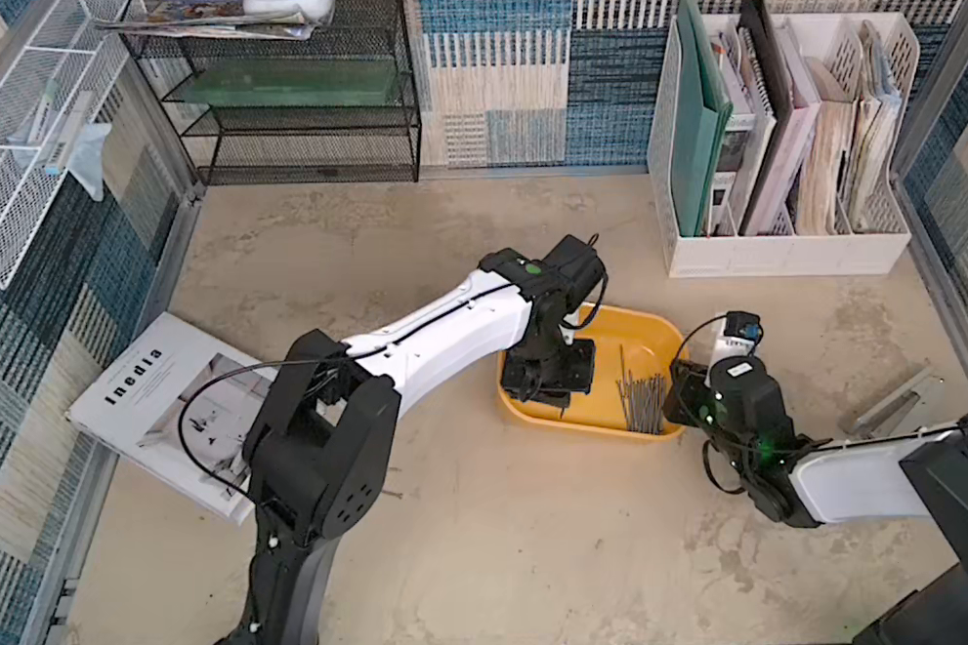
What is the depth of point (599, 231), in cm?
116.0
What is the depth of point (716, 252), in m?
1.05
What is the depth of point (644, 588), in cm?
82.5
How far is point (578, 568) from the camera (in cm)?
84.3
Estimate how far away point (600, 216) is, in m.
1.17
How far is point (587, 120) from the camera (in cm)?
119.6
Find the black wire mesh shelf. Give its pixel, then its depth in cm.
(274, 73), 109.6 cm
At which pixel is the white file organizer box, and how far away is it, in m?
(778, 142), 0.902 m
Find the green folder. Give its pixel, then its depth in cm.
(704, 104), 86.8 cm
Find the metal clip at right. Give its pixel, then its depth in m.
(919, 398), 0.941 m
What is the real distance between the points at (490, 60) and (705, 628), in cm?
79.3
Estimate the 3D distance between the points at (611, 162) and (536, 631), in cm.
73.8
